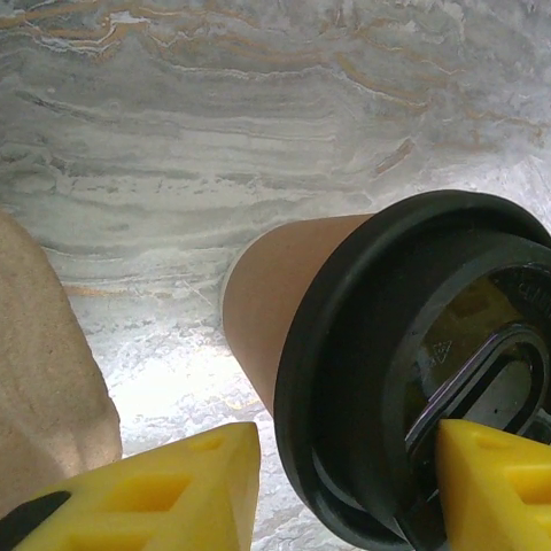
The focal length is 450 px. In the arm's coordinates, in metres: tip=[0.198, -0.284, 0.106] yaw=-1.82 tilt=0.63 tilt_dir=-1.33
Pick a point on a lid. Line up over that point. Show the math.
Lid: at (425, 367)
Where the gripper would land: (344, 445)
Gap right in the picture ≈ 0.013 m
Gap up in the picture ≈ 0.018 m
Picture right, in the arm's axes = (cos(yaw), sin(yaw)) = (cos(-1.82), sin(-1.82)) = (-0.247, -0.969)
Picture up, in the arm's axes = (-sin(yaw), cos(yaw)) = (0.969, -0.247)
Move = gap right × picture right + gap up × picture up = 0.013 × (-0.247, -0.969) + 0.018 × (0.969, -0.247) = (0.014, -0.017) m
New position = tip + move = (0.198, -0.284) + (0.014, -0.017) = (0.212, -0.301) m
Length of the move = √(0.014² + (-0.017)²) = 0.022 m
Already lined up (within 0.02 m)? 0.022 ≥ 0.02, so no
